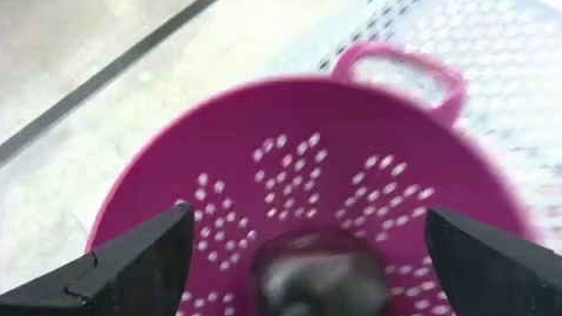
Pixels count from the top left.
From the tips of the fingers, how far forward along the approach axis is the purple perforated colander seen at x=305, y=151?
7.7 cm from the fingertips.
